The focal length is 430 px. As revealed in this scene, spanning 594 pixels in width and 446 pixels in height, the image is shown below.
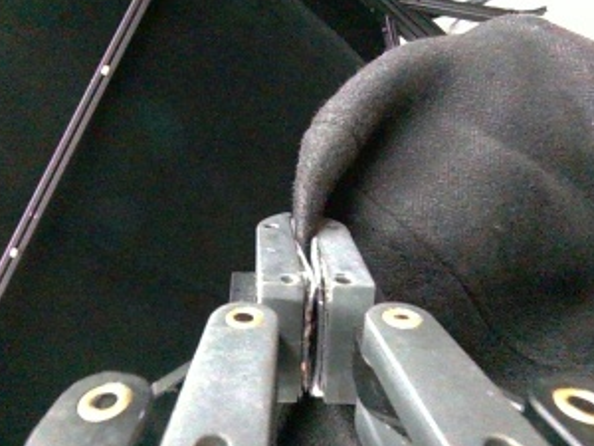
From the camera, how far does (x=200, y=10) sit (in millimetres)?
1260

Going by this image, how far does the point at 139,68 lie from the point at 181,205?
0.410 meters

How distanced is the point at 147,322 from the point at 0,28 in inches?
34.52

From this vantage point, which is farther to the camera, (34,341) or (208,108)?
(208,108)

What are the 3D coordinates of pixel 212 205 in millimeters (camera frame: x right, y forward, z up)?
(-266, 1338, 56)

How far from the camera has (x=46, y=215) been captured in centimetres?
110.3

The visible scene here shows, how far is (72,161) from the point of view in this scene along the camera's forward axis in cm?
112.2

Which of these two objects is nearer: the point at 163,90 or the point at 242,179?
the point at 163,90

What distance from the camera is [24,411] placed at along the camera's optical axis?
1.134 metres

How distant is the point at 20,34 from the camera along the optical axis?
102.8 centimetres

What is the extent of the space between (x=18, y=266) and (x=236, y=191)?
654 millimetres

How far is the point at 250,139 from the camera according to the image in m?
1.380

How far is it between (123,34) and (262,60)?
1.426 ft

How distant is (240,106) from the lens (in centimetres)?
135.2

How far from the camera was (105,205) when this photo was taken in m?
1.179

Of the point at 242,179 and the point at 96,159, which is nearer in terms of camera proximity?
the point at 96,159

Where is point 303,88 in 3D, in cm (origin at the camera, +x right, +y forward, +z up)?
(2.1, 145.7, 45.5)

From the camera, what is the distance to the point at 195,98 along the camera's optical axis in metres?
1.278

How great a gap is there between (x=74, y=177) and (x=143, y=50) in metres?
0.409

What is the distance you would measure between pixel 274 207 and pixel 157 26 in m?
0.650

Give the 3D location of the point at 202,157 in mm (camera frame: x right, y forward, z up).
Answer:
(-291, 1307, 202)
